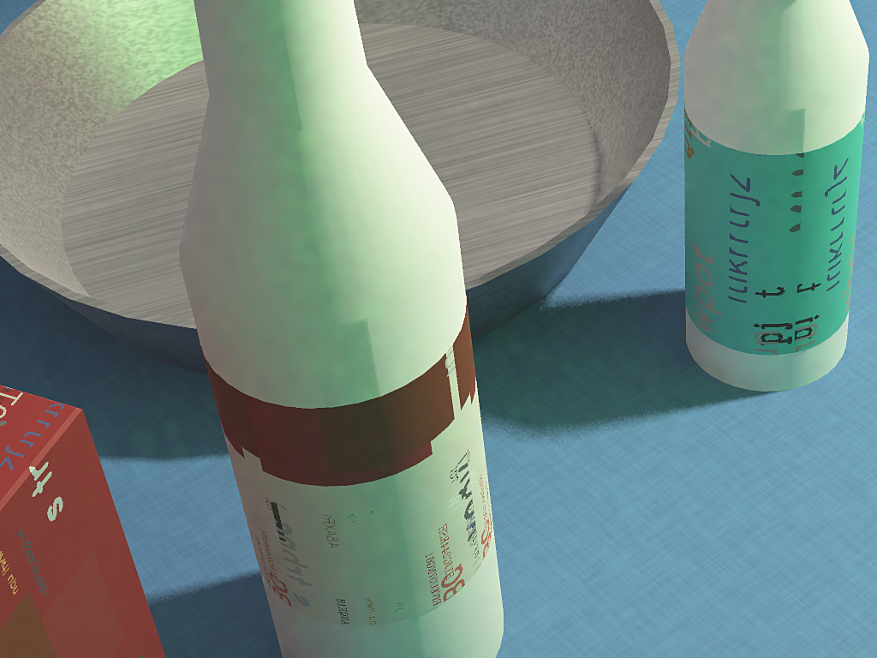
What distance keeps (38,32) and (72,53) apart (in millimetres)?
15

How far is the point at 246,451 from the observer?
40.1cm

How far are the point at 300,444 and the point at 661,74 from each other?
243mm

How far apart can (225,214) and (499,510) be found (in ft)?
0.57

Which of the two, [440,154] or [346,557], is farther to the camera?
[440,154]

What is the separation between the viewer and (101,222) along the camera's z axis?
610mm

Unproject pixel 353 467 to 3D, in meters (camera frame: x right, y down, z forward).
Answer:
(-0.019, 0.030, 0.391)

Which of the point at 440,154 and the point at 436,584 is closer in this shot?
the point at 436,584

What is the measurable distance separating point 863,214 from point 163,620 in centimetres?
26.0

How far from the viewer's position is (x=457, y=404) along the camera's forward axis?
40.0cm

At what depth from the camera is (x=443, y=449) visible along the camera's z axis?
1.317 feet

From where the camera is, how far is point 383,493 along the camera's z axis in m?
0.40

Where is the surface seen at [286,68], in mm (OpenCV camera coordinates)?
(-29, -49, 337)

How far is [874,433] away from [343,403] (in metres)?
0.20

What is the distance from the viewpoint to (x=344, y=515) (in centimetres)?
40.2

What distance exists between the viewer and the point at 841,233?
49.5 cm

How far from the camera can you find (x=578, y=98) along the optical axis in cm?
63.3

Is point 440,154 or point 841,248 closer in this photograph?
point 841,248

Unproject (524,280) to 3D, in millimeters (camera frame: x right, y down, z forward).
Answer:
(25, -14, 527)

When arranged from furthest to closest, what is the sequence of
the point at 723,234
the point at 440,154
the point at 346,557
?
the point at 440,154 > the point at 723,234 > the point at 346,557

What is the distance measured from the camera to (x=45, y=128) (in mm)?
628

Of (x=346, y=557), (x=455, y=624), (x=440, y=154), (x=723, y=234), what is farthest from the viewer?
(x=440, y=154)

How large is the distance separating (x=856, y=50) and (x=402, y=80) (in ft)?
0.74
